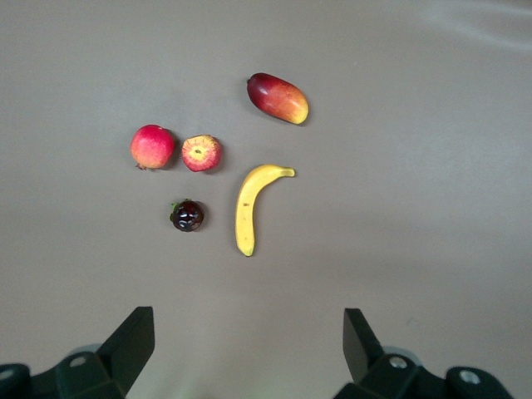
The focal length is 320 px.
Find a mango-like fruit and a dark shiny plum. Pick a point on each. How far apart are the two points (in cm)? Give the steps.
Mango-like fruit: pixel (272, 95), depth ≈ 55.8 cm
Dark shiny plum: pixel (187, 216), depth ≈ 59.9 cm
Gap across the image ≈ 26.4 cm
Depth gap = 59.9 - 55.8 = 4.1 cm
Straight-line distance = √(gap across the image² + depth gap²) = √(26.4² + 4.1²) = 26.7 cm
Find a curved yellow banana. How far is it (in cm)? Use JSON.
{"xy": [267, 174], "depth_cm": 60.1}
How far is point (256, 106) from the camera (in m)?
0.586
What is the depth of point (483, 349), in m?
0.666
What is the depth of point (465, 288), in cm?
64.9
